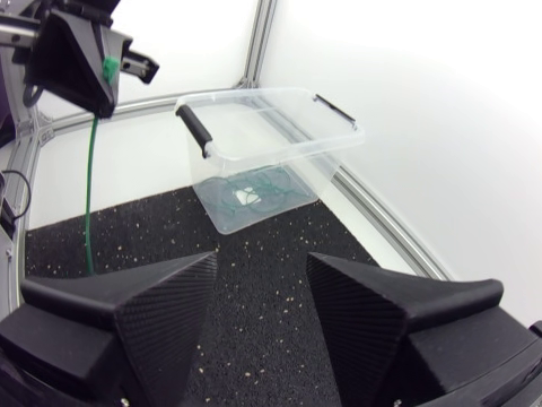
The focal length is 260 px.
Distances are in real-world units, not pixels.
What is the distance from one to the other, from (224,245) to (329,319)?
33.2 cm

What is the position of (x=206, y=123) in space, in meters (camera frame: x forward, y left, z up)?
(0.426, 0.114, 0.139)

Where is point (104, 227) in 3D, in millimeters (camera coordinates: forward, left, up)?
(372, 284, -45)

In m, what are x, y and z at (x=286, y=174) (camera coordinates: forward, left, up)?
(0.401, -0.024, 0.045)

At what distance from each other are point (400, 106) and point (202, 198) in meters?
0.43

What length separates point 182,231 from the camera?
0.41 m

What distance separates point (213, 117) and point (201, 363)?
1.267ft

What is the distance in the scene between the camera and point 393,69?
1.411 feet

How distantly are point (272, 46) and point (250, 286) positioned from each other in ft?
2.29

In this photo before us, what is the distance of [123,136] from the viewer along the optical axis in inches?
22.35

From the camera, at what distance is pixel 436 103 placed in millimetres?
382

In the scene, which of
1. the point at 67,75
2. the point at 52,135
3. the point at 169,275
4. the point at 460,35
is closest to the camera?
the point at 169,275

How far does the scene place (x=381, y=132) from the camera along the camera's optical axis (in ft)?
1.67

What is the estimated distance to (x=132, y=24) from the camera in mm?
478

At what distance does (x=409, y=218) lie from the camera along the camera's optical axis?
1.661ft

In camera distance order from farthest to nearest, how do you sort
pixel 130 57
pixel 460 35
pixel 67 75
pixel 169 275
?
pixel 460 35
pixel 130 57
pixel 67 75
pixel 169 275

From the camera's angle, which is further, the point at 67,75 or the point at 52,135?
the point at 52,135

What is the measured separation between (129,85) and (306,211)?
600 mm

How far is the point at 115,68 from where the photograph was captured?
0.09 meters

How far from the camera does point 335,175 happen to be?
1.966 ft

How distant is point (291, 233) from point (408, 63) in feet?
1.33

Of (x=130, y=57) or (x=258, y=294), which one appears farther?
(x=258, y=294)

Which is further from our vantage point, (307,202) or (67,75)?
(307,202)
